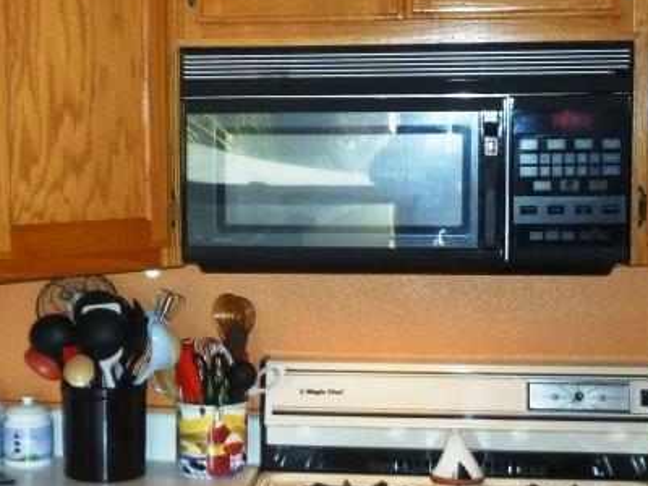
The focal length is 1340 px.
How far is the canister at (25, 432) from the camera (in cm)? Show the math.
Opposite edges: (28, 396), (28, 469)
Physical size ≈ 14.8 cm
Size in pixels = 469 - 396 = 73 px
Distance from the camera = focal length * physical size / size in pixels = 1340 * 14.8 / 73 = 271.7 cm
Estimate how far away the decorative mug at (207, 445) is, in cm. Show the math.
Opposite edges: (210, 405), (210, 478)
Physical size ≈ 14.4 cm
Size in pixels = 478 - 405 = 73 px
Distance from the camera = focal length * physical size / size in pixels = 1340 * 14.4 / 73 = 264.3 cm
